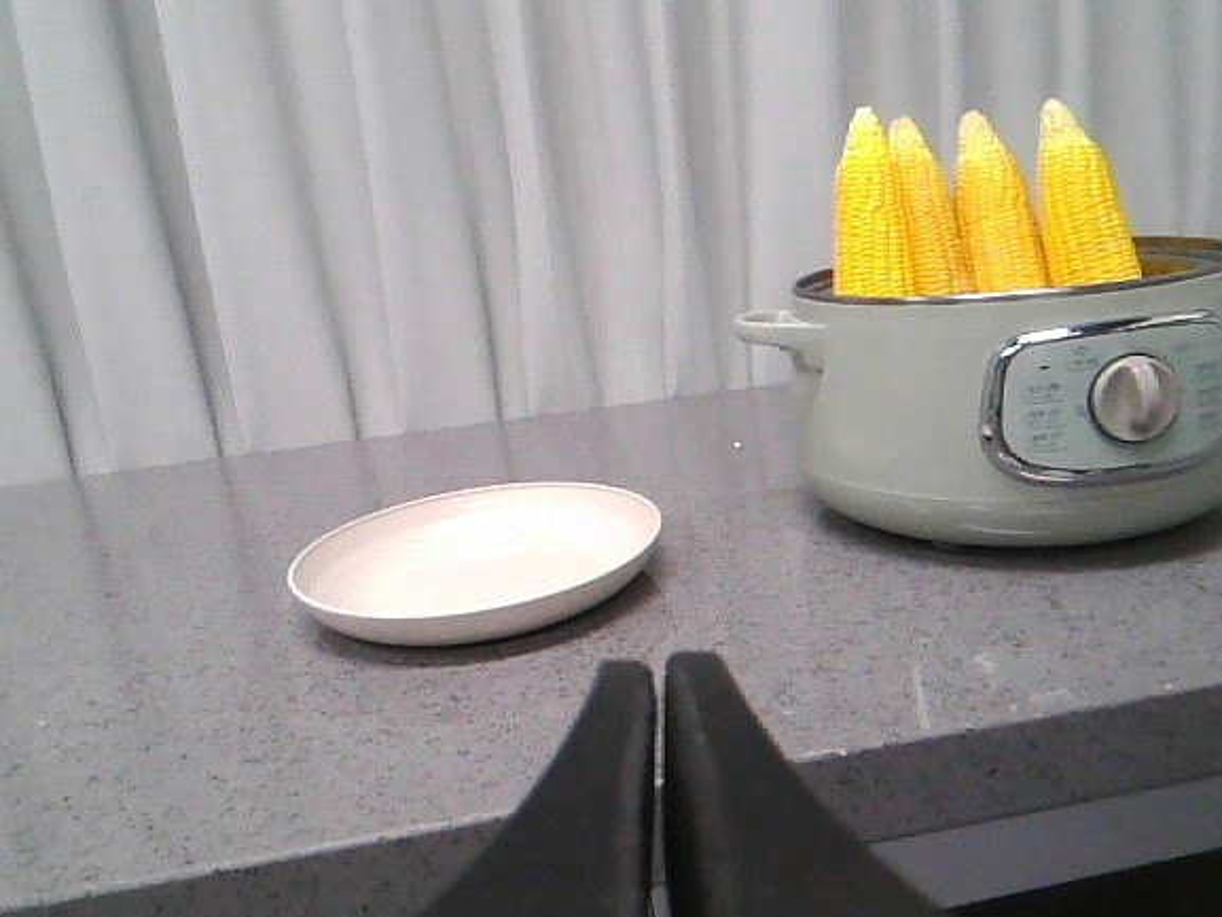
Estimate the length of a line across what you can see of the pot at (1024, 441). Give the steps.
True span ≈ 12.0 cm
Endpoints: (1009, 293), (1035, 544)
Span in the image = √((1035 - 1009)² + (544 - 293)²) = 252 px
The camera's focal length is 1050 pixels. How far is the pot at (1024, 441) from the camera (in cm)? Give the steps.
Depth = focal length × true span / span in the image = 1050 × 12.0 / 252 = 50.0 cm
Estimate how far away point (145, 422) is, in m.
0.934
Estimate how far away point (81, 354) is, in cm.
92.4
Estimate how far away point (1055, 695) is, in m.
0.401
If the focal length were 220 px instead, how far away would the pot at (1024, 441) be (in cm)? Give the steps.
Depth = focal length × true span / span in the image = 220 × 12.0 / 252 = 10.5 cm
